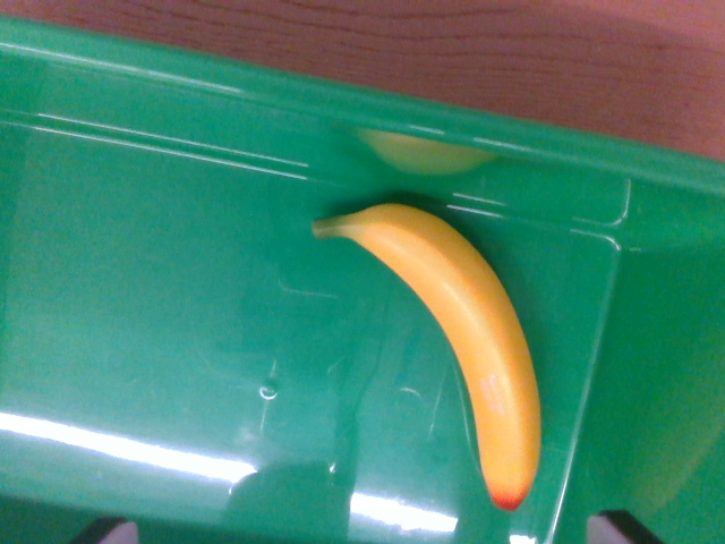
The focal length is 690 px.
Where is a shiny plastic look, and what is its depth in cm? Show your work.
Pixel: (459, 329)
Edges: (373, 207), (540, 455)
Apparent size = √((540 - 373)² + (455 - 207)²) = 299 px
Actual size ≈ 15.3 cm
Distance from the camera = focal length × actual size / apparent size = 690 × 15.3 / 299 = 35.3 cm
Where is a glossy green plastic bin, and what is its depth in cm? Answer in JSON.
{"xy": [147, 340], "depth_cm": 36.7}
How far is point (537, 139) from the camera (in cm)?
23.2
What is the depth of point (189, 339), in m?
0.37
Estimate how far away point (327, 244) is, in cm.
36.5
